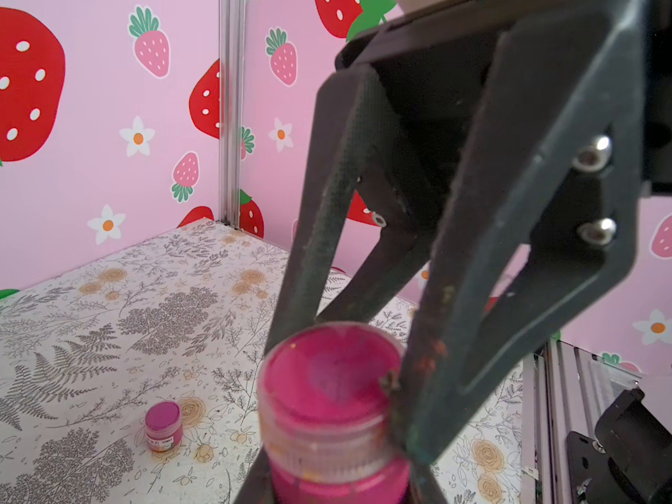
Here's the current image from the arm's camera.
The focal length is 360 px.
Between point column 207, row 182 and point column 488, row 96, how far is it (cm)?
78.4cm.

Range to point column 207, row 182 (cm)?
78.4cm.

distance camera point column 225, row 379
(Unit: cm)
45.4cm.

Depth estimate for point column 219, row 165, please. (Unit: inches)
31.4in.

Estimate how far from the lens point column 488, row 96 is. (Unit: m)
0.067m.

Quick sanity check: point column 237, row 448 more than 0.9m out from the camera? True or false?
False.

